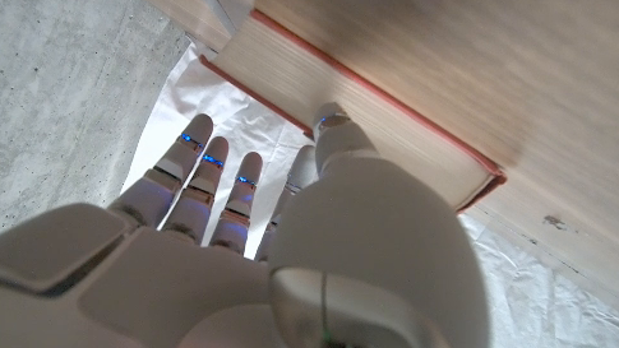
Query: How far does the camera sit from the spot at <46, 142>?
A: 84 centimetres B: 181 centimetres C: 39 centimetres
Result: C
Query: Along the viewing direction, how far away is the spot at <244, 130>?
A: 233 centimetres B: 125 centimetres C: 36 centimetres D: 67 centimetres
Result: D
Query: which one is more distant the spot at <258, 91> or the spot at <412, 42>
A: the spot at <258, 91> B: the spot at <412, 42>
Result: A
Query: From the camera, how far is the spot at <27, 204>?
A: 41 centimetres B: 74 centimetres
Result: A
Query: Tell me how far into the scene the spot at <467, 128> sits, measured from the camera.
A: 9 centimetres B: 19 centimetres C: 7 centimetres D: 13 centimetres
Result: D
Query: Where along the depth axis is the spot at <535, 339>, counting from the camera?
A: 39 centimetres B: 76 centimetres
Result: B
